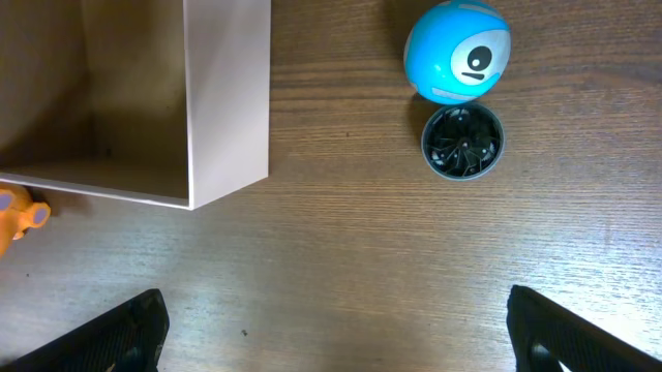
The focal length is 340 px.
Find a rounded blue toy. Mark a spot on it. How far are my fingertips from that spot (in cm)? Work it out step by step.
Where the fingertips would meet: pixel (327, 308), depth: about 9.5 cm
Rounded blue toy: pixel (458, 41), depth: about 17.8 cm
Ahead = object depth - fingertip depth = 17.8 - 9.5 = 8.3 cm
Right of the fingertips: about 7.0 cm
Down from the fingertips: about -11.1 cm
Straight-line distance = sqrt(ahead^2 + right^2 + down^2) = sqrt(8.3^2 + 7.0^2 + (-11.1)^2) = 15.5 cm
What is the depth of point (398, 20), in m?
0.238
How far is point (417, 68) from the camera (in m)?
0.198
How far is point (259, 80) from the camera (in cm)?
25.4
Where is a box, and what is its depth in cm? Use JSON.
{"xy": [134, 84], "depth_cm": 30.4}
